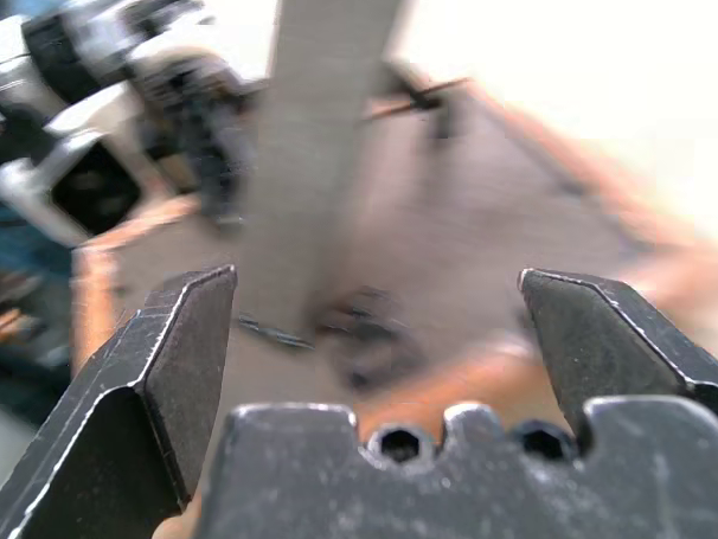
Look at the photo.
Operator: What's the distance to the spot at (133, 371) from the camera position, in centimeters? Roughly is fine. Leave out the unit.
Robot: 6
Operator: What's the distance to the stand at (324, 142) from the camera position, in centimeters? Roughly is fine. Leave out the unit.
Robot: 13
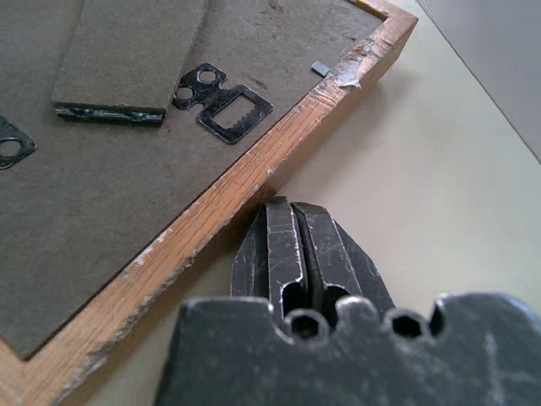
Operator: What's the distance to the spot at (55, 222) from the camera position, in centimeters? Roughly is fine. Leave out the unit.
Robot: 8
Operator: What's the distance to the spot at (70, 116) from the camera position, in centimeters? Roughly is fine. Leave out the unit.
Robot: 9
